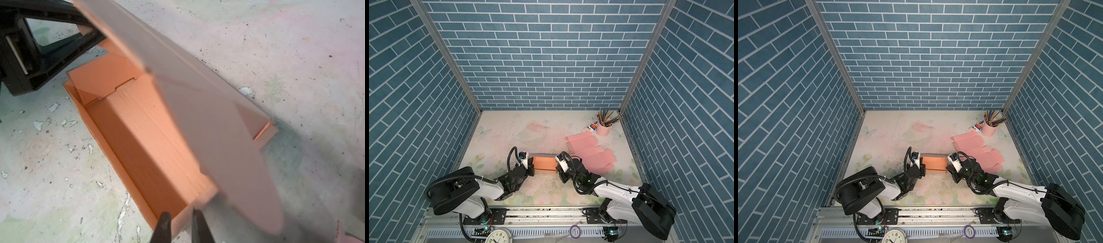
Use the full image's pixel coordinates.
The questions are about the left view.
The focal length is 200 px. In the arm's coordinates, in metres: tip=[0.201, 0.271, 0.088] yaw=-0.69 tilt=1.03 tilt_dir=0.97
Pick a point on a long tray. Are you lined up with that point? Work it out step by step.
Long tray: pixel (142, 138)
Where the gripper would land if it went straight down: (190, 228)
Offset right in the image ≈ -0.045 m
Offset up in the image ≈ 0.075 m
Image right, in the arm's axes = (cos(yaw), sin(yaw)) = (cos(-0.69), sin(-0.69)) = (0.771, -0.637)
Image up, in the arm's axes = (-sin(yaw), cos(yaw)) = (0.637, 0.771)
Move = offset right × image right + offset up × image up = -0.045 × (0.771, -0.637) + 0.075 × (0.637, 0.771) = (0.013, 0.086) m
New position = tip + move = (0.201, 0.271) + (0.013, 0.086) = (0.214, 0.357) m
Distance to move = √(0.013² + 0.086²) = 0.087 m
Lined up (within 0.02 m)? 0.087 ≥ 0.02, so no
